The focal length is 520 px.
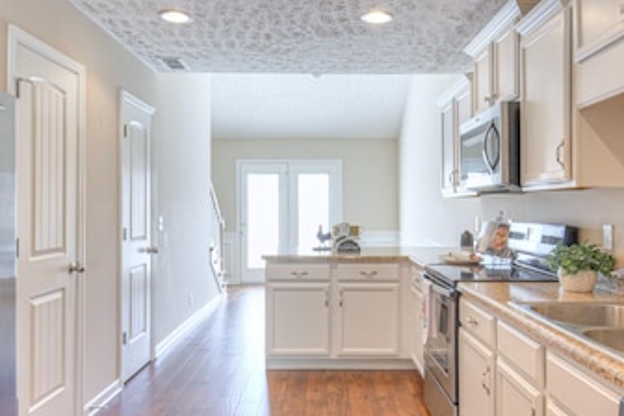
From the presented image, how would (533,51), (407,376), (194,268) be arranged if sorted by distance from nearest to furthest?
1. (533,51)
2. (407,376)
3. (194,268)

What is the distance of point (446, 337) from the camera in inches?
103

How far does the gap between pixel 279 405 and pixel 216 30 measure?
91.6 inches

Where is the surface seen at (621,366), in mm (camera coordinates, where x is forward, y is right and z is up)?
(1167, 704, -360)

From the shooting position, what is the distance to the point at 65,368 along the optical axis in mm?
2839

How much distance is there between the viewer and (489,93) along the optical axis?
290 centimetres

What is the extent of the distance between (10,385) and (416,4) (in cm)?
260

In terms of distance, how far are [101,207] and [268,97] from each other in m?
4.27

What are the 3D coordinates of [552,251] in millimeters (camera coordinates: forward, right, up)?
(2496, 1167, -210)

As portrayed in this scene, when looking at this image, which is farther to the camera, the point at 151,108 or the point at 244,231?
the point at 244,231

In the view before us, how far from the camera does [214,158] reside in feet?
27.2

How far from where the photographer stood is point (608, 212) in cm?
226

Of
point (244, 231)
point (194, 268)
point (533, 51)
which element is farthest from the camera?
point (244, 231)

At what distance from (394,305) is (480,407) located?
1654mm

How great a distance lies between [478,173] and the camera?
2867 mm

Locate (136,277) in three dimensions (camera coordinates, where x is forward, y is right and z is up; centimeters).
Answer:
(382, -125, -50)

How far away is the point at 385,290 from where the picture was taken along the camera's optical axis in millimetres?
3817

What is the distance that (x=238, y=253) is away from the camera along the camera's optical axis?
8.16 m

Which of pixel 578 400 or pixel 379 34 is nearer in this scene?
pixel 578 400

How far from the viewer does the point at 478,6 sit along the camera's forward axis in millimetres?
2826

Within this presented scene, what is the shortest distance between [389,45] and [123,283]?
2.41 m

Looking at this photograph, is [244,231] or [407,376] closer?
[407,376]

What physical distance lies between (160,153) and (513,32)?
9.84ft
